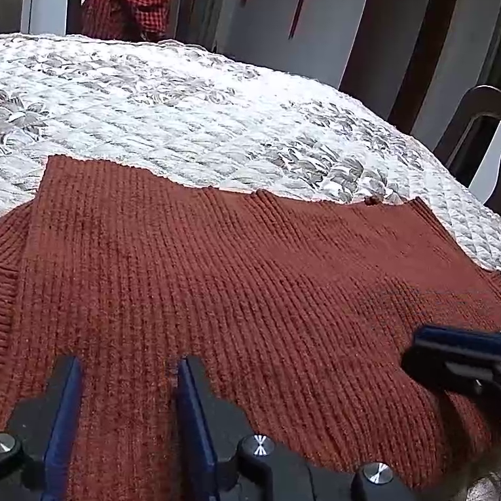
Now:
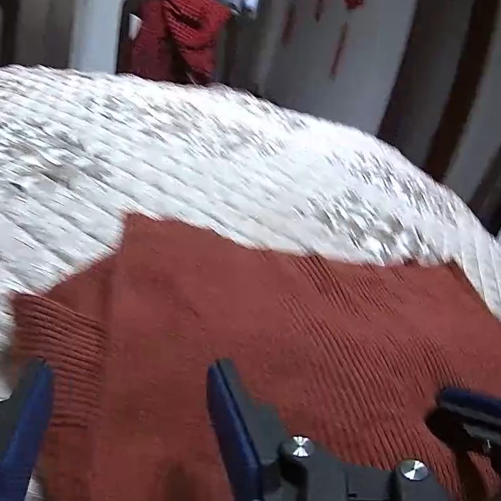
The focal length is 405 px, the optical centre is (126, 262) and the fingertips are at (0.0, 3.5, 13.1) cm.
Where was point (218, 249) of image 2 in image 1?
[153, 189]
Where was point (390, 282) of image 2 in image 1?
[350, 221]
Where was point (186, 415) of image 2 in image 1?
[115, 371]
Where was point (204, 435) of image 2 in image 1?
[135, 393]
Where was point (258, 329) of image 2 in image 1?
[200, 271]
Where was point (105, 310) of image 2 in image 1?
[22, 256]
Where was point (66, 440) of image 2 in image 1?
out of view
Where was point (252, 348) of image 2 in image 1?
[194, 291]
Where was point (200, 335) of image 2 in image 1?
[132, 280]
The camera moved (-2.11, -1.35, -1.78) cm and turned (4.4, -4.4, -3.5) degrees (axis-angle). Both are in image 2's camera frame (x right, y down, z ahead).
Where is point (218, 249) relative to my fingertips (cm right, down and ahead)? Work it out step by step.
Same point in image 1: (153, 189)
Lens distortion: small
Corrected for the turn = (153, 189) rotated by (-4.4, 4.4, 3.5) degrees = (187, 223)
Parallax in x = 187 − 218 = -31 px
Pixels from centre = 187 − 126 = 61 px
Depth = (focal length × move right − pixels from centre × move ahead) / parallax = (405 × (-2.11) − 61 × (-1.78)) / (-31) = (-854.55 − (-108.58)) / (-31) = -745.97 / (-31) = 24.1 cm
Right of the camera = (x − centre x) × depth / focal length = (218 − 126) × 24.1 / 405 = 5.5 cm
Down from the camera = (y − centre y) × depth / focal length = (249 − 262) × 24.1 / 405 = -0.8 cm
From the fingertips = (right, down, depth) − fingertips = (5.5, -0.8, 24.1) − (0.0, 3.5, 13.1) = (5.5, -4.3, 11.0) cm
Between the fingers? no
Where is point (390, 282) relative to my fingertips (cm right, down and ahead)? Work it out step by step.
Same point in image 1: (350, 221)
Lens distortion: too large to triangulate
Estimated depth ≈ 25.2 cm
Right of the camera ≈ 19.4 cm
Down from the camera ≈ 1.5 cm
From the fingertips = (right, down, depth) − fingertips = (19.4, 1.5, 25.2) − (0.0, 3.5, 13.1) = (19.4, -2.0, 12.1) cm
Between the fingers? no
